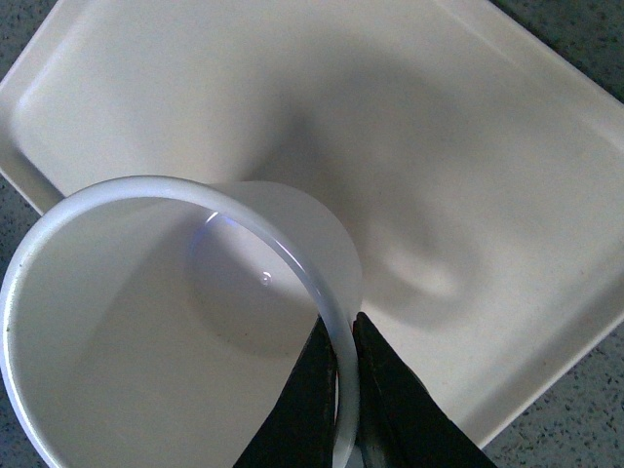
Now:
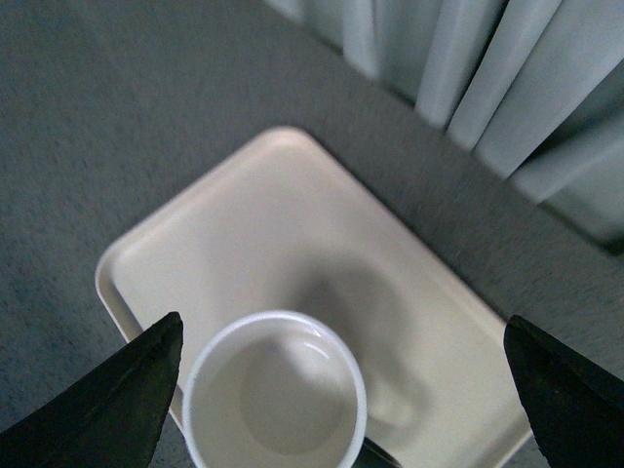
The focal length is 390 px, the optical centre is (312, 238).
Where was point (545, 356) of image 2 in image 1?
on the gripper
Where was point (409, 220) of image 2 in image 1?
out of view
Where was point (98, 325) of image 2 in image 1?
[19, 211]
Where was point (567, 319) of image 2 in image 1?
out of view
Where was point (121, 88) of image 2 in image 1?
out of view
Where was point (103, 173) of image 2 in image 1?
out of view
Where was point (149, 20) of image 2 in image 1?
out of view
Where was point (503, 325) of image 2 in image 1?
[621, 114]
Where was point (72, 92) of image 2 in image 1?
out of view
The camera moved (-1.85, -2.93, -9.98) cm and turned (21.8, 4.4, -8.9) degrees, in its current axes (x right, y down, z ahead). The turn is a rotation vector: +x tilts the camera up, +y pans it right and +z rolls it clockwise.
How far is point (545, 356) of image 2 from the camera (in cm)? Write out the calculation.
Match in image 1: it moves with the camera, so can't triangulate
Depth by eye ≈ 8.4 cm
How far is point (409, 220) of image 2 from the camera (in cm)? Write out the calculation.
Match in image 1: out of view, so can't triangulate
Depth by eye ≈ 31.5 cm
